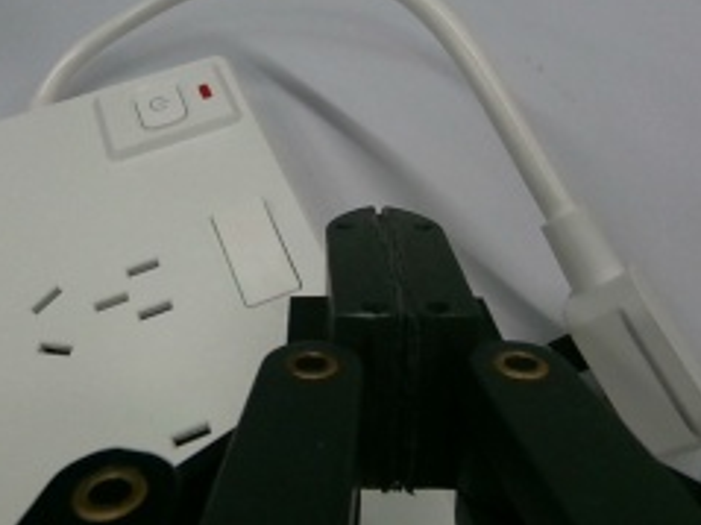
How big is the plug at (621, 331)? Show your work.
True size ≈ 5.1 cm
Edges: (552, 222), (695, 447)
Size in the image = √((695 − 552)² + (447 − 222)²) = 267 px
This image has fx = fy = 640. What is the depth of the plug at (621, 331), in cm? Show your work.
Depth = focal length × true size / size in the image = 640 × 5.1 / 267 = 12.2 cm
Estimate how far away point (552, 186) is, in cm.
14.0
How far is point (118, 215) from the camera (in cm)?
16.1
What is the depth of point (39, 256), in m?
0.155
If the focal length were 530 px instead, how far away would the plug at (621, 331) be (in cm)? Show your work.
Depth = focal length × true size / size in the image = 530 × 5.1 / 267 = 10.1 cm
